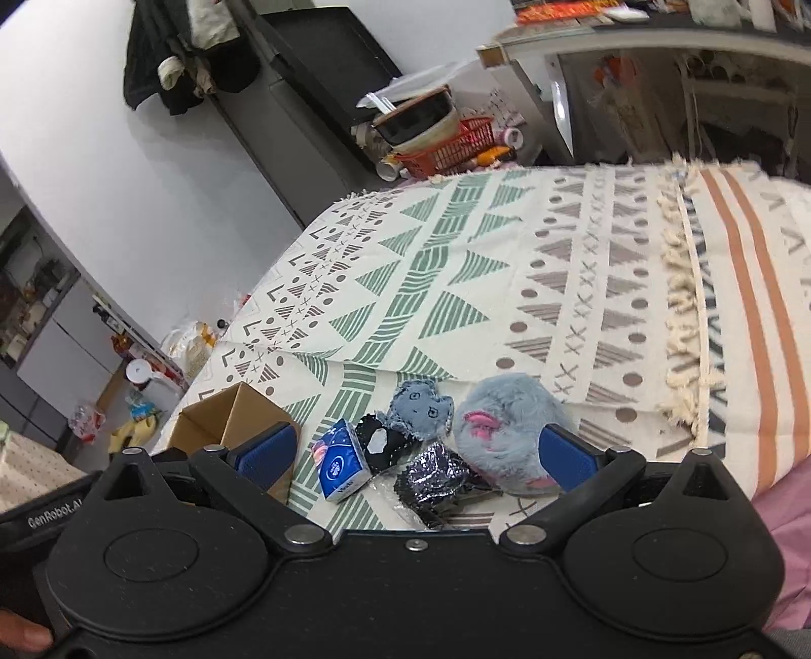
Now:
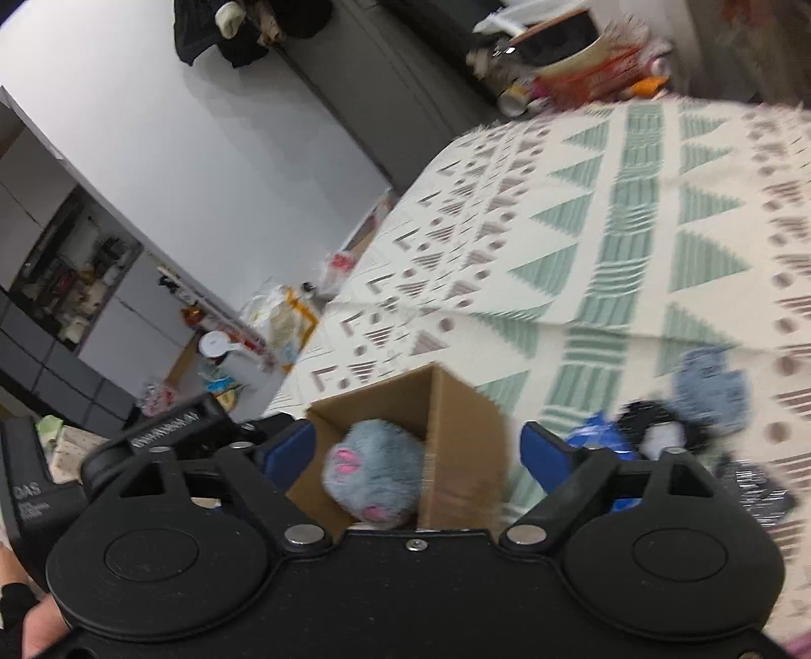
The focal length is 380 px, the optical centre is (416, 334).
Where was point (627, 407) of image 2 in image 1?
[362, 418]
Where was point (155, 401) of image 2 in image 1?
[85, 424]
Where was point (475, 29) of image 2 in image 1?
[359, 105]
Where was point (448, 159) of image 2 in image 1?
[319, 224]
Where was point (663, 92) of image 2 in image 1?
[499, 161]
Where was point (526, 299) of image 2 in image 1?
[331, 343]
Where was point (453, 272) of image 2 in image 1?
[297, 321]
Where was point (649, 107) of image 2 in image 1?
[480, 177]
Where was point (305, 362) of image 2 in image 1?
[195, 386]
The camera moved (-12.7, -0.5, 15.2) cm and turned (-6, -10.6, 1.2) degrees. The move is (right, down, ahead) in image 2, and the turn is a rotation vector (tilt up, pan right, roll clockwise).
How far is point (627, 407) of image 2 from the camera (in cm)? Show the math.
Same point in image 1: (362, 418)
Lens distortion: too large to triangulate
Depth by eye: about 23.1 cm
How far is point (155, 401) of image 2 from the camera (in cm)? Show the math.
Same point in image 1: (85, 424)
Lens distortion: too large to triangulate
Depth by eye: about 193.8 cm
